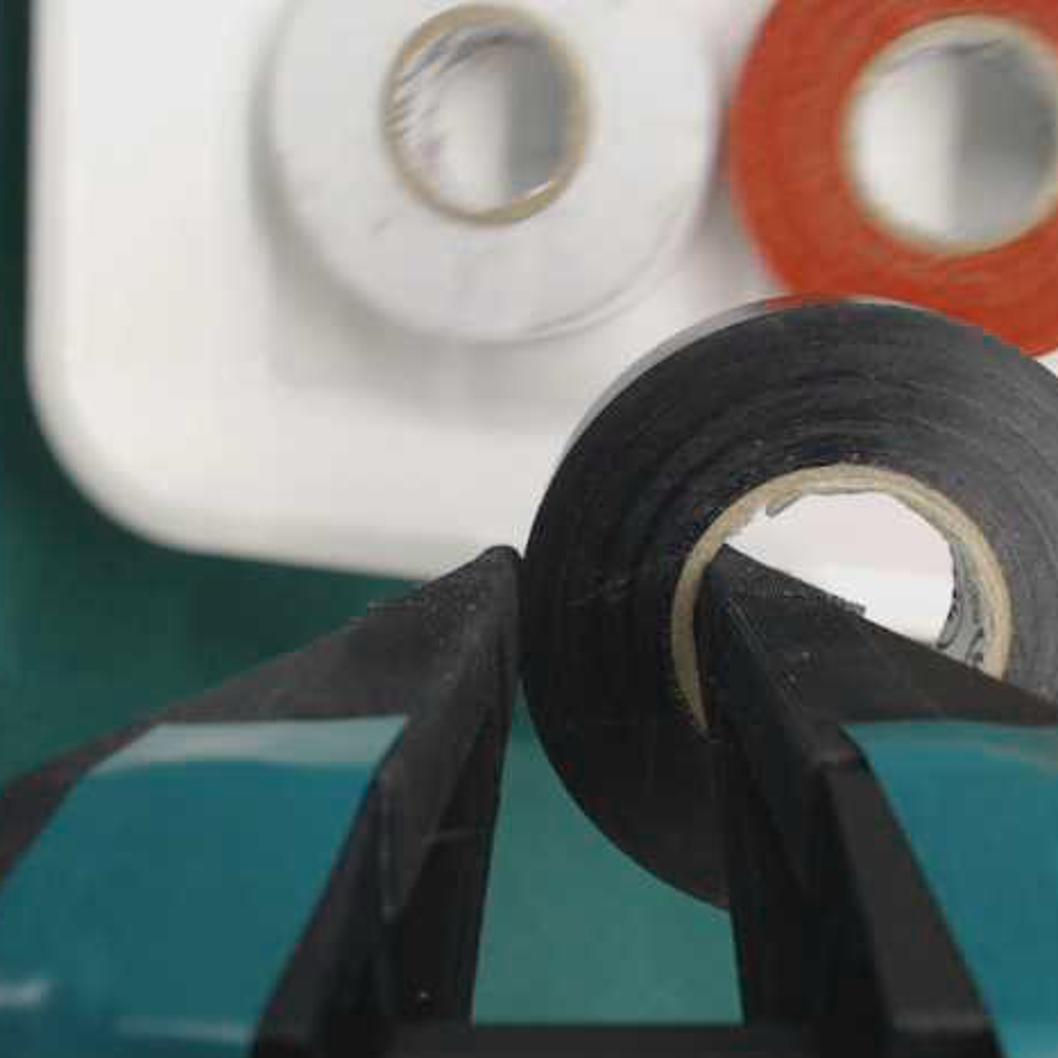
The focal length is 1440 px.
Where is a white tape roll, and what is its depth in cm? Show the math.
Location: (497, 168)
Endpoints: (277, 171), (712, 171)
Apparent span = 712 − 277 = 435 px
True span ≈ 7.5 cm
Depth = focal length × true span / apparent span = 1440 × 7.5 / 435 = 24.8 cm
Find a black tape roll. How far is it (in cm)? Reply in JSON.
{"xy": [798, 390], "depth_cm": 13.7}
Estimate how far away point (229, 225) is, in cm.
25.9
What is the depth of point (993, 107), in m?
0.24
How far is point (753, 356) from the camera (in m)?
0.14
